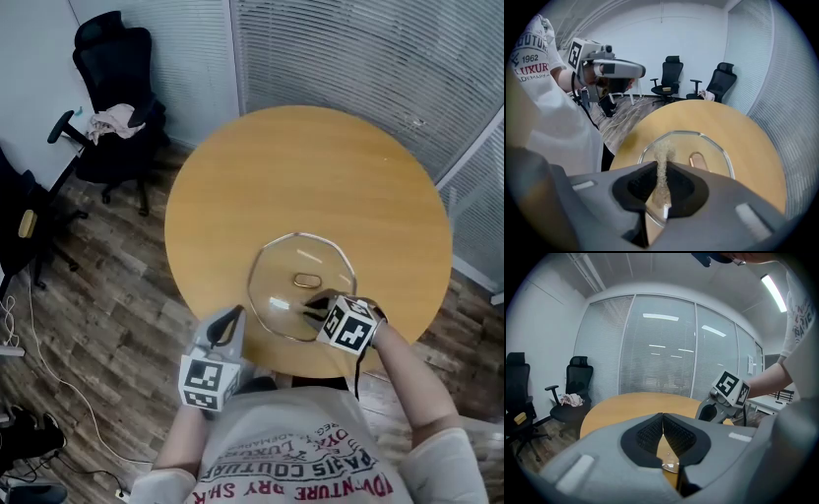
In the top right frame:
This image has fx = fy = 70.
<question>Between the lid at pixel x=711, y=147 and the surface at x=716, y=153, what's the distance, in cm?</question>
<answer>About 3.1 cm.</answer>
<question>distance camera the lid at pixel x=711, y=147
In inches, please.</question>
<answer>I'd estimate 9.8 in.</answer>
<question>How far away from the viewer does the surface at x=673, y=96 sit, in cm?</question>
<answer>That's 208.0 cm.</answer>
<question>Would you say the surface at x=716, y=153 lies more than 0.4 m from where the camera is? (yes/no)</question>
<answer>no</answer>
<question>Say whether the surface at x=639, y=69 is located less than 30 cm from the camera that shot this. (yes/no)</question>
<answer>yes</answer>
